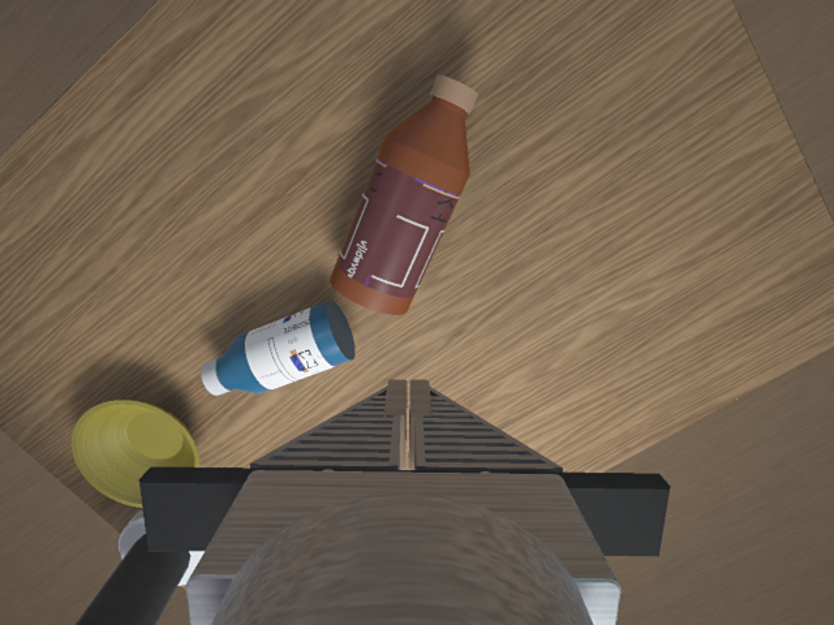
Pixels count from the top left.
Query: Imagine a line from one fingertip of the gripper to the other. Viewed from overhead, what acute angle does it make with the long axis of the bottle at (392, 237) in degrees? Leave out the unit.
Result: 68
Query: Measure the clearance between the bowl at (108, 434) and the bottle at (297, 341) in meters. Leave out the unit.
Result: 0.044
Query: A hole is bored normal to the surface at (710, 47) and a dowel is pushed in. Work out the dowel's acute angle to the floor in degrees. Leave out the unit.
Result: 90
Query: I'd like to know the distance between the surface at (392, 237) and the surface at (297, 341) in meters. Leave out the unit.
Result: 0.113
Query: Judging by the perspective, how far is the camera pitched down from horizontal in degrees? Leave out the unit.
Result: 71
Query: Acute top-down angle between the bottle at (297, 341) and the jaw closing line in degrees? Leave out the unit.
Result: 23
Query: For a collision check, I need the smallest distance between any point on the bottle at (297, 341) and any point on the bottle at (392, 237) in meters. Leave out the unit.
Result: 0.022
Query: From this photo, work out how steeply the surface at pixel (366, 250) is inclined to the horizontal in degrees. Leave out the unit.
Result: 25
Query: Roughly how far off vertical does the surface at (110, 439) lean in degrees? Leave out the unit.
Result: 43
